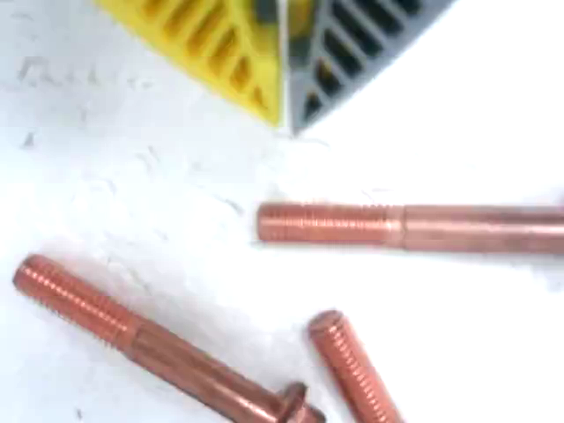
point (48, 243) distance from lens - 14.2 cm
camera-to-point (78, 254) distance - 14.1 cm
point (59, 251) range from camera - 14.1 cm
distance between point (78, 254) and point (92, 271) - 0.8 cm
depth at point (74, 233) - 14.1 cm
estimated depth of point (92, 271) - 14.1 cm
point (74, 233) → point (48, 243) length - 1.0 cm
